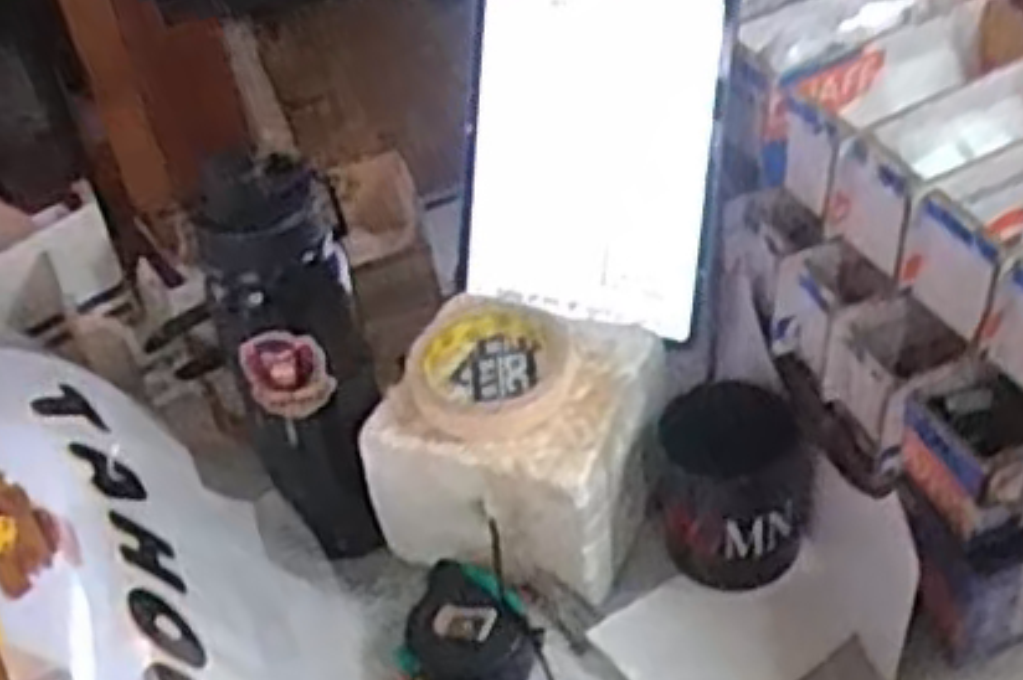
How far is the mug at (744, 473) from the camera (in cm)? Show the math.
Endpoints: (735, 379), (735, 591)
Physical size ≈ 12.4 cm
Apparent size = 591 − 379 = 212 px
Focal length ≈ 1420 px
Depth = focal length × physical size ÷ apparent size = 1420 × 12.4 ÷ 212 = 83.1 cm
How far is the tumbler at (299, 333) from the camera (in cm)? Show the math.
Endpoints: (249, 153), (343, 560)
Physical size ≈ 23.8 cm
Apparent size = √((343 − 249)² + (560 − 153)²) = 418 px
Depth = focal length × physical size ÷ apparent size = 1420 × 23.8 ÷ 418 = 80.9 cm
